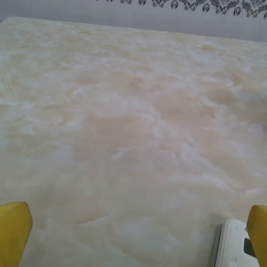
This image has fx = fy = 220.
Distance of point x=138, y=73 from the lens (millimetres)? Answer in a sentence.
Point x=138, y=73 is at a depth of 300 millimetres.
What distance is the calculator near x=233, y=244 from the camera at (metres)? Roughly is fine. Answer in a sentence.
From the lens, the calculator near x=233, y=244 is about 0.14 metres away.
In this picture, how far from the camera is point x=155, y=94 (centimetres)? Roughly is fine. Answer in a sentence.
Relative to the camera, point x=155, y=94 sits at a depth of 27 centimetres.
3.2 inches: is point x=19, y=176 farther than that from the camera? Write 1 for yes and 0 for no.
1
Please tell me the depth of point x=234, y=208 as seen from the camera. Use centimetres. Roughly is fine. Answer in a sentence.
In camera coordinates, point x=234, y=208 has a depth of 17 centimetres.
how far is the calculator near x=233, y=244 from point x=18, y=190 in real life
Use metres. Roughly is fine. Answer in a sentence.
The Euclidean distance from point x=18, y=190 to the calculator near x=233, y=244 measures 0.16 metres.
